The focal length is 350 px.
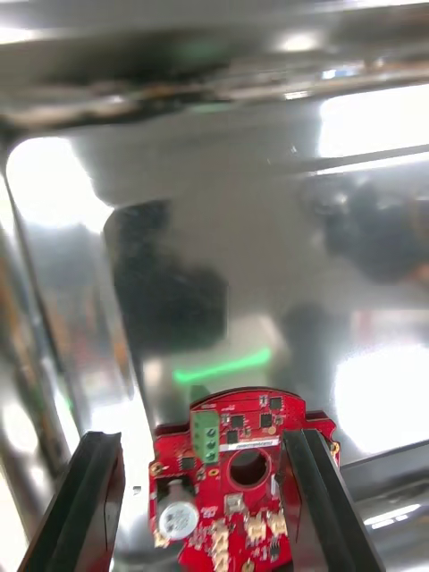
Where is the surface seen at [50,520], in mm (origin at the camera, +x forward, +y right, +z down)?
(70, -32, 49)

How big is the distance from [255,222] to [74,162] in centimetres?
7.3

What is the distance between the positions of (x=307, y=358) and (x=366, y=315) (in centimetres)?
3.4

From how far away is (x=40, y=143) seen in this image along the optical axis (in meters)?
0.125

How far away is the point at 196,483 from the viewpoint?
15.4 cm

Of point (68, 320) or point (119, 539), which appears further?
point (119, 539)

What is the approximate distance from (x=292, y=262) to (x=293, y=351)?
4.1 centimetres

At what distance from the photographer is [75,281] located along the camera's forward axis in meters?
0.137

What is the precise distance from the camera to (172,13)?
9.6cm

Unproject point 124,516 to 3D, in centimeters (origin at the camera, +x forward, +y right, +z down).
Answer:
(16.3, -3.8, 11.2)

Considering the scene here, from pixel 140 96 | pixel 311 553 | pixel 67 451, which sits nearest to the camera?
pixel 311 553

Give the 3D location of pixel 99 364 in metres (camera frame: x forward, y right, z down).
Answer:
(0.146, -0.044, 0.036)

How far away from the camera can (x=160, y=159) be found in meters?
0.133

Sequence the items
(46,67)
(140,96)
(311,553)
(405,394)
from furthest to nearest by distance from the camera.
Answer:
(405,394), (140,96), (46,67), (311,553)

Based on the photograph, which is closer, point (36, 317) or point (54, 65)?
point (54, 65)

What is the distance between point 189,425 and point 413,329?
4.54 inches

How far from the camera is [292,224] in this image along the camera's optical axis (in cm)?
14.7

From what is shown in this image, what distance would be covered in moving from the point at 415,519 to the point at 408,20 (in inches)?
9.22

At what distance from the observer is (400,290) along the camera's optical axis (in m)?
0.162

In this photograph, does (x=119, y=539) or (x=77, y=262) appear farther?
(x=119, y=539)

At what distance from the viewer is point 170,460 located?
15.4 cm

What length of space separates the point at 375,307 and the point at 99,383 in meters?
0.128

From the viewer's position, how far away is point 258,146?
0.451ft
